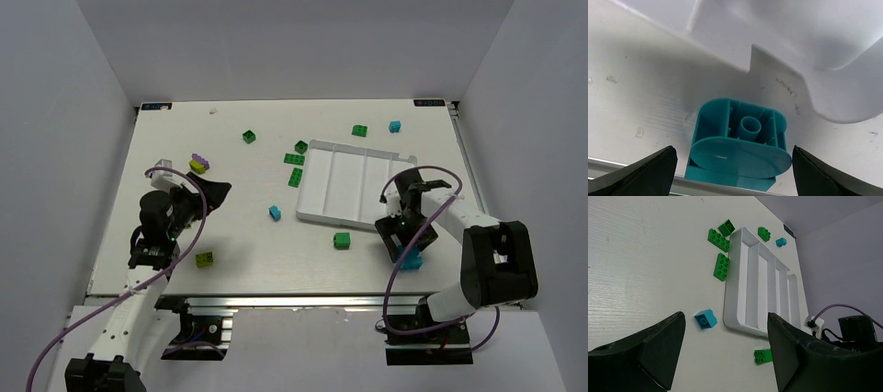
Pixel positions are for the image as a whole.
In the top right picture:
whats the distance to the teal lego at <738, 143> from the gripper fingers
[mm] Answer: 31 mm
